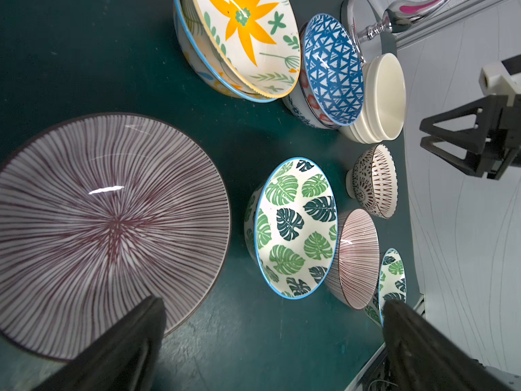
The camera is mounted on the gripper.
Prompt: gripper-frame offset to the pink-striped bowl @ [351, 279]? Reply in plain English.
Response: In the end effector's own frame, reaching the pink-striped bowl @ [351, 279] takes a move of 4.2 inches to the right, 6.7 inches down and 6.5 inches forward.

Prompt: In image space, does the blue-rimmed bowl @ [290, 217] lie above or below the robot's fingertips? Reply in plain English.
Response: In the image, the blue-rimmed bowl @ [290, 217] is above the robot's fingertips.

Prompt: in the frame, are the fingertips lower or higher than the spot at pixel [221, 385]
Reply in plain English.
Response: The fingertips are higher in the frame.

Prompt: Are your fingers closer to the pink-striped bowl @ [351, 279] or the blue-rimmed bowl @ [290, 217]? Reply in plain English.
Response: Between the pink-striped bowl @ [351, 279] and the blue-rimmed bowl @ [290, 217], the end effector is closest to the blue-rimmed bowl.

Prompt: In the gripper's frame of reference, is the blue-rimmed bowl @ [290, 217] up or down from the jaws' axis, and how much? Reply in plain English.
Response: In the tool frame, the vertical correction needed to align with the blue-rimmed bowl @ [290, 217] is 2.6 inches down.

